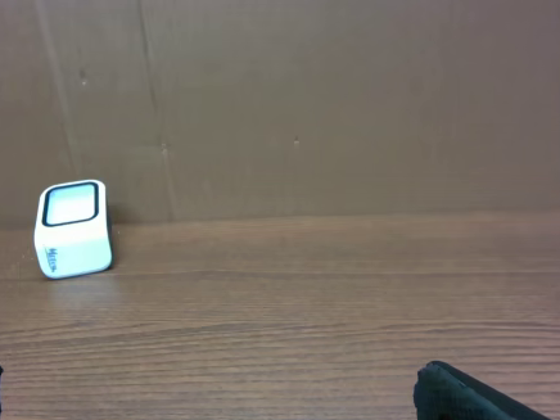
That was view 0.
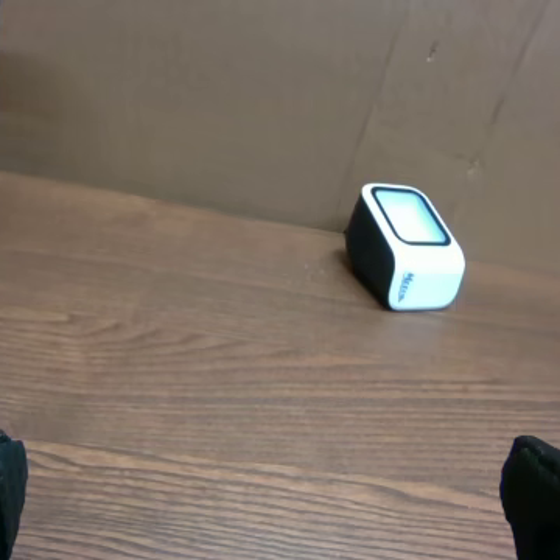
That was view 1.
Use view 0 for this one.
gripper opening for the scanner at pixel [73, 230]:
9.2 cm
